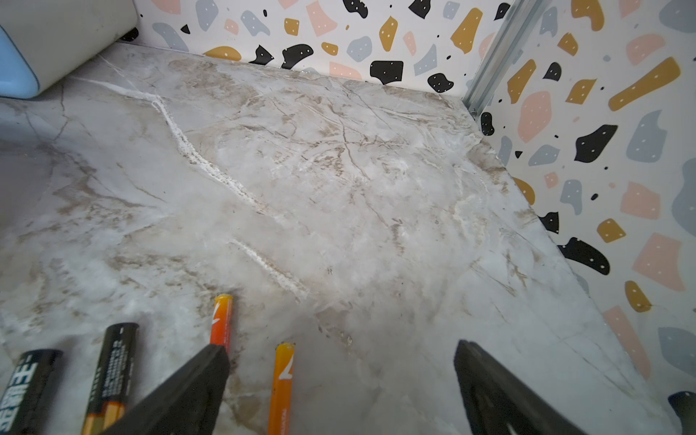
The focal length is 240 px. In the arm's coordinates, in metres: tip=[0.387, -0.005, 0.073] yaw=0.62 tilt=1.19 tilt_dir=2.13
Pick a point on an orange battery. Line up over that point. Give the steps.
Orange battery: at (282, 384)
Spot straight below the gripper: (327, 384)
Offset right in the image ≈ -0.025 m
Offset up in the image ≈ -0.002 m
Image right, in the arm's axes = (cos(yaw), sin(yaw)) = (cos(0.62), sin(0.62)) = (0.814, 0.581)
Image up, in the arm's axes = (-sin(yaw), cos(yaw)) = (-0.581, 0.814)
Move = offset right * image right + offset up * image up = -0.025 * (0.814, 0.581) + (-0.002) * (-0.581, 0.814) = (-0.019, -0.016) m
Target = tip + move = (0.387, -0.005) + (-0.019, -0.016) = (0.368, -0.021) m
Length of the move = sqrt((-0.019)^2 + (-0.016)^2) = 0.025 m
Lined up already (within 0.02 m)? 0.025 >= 0.02, so no
